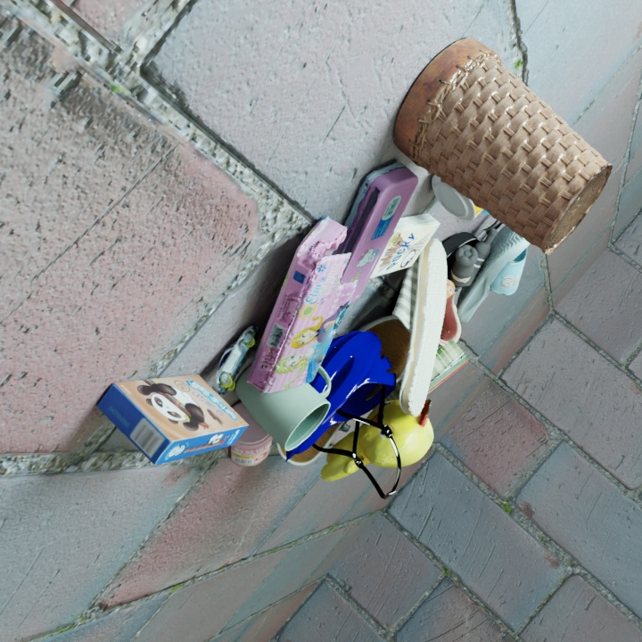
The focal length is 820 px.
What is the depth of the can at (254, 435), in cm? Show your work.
Edges: (241, 403), (241, 465)
True span parallel to the image plane ≈ 8.5 cm
Apparent span = 465 − 403 = 62 px
Distance from the camera = focal length × true span / apparent span = 820 × 8.5 / 62 = 112.4 cm
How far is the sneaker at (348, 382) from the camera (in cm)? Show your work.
Edges: (402, 322), (291, 461)
True span parallel to the image plane ≈ 29.0 cm
Apparent span = √((402 − 291)² + (461 − 322)²) = 178 px
Distance from the camera = focal length × true span / apparent span = 820 × 29.0 / 178 = 133.6 cm
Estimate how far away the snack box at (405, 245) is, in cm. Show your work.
Edges: (425, 213), (381, 276)
True span parallel to the image plane ≈ 10.7 cm
Apparent span = √((425 − 381)² + (276 − 213)²) = 77 px
Distance from the camera = focal length × true span / apparent span = 820 × 10.7 / 77 = 113.9 cm
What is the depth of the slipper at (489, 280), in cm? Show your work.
Edges: (514, 232), (464, 323)
True span parallel to the image plane ≈ 18.1 cm
Apparent span = √((514 − 464)² + (323 − 232)²) = 104 px
Distance from the camera = focal length × true span / apparent span = 820 × 18.1 / 104 = 142.7 cm
